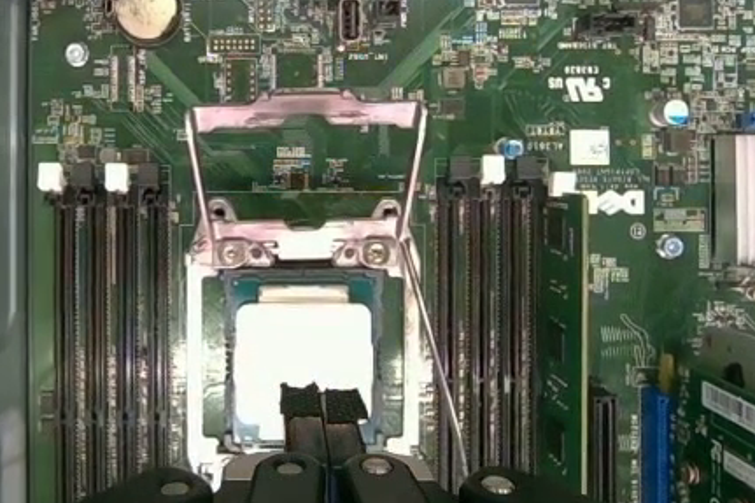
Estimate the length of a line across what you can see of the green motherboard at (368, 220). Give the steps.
Real span ≈ 22.7 cm
Endpoints: (28, 218), (712, 224)
Span in pixels = sqrt((712 - 28)^2 + (224 - 218)^2) = 684 px
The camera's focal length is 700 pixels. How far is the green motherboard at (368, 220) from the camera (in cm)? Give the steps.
Distance = focal length * real span / span in pixels = 700 * 22.7 / 684 = 23.2 cm
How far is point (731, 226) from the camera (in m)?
0.221
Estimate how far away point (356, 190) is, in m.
0.229
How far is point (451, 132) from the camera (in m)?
0.229
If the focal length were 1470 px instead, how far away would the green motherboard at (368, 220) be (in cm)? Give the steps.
Distance = focal length * real span / span in pixels = 1470 * 22.7 / 684 = 48.8 cm
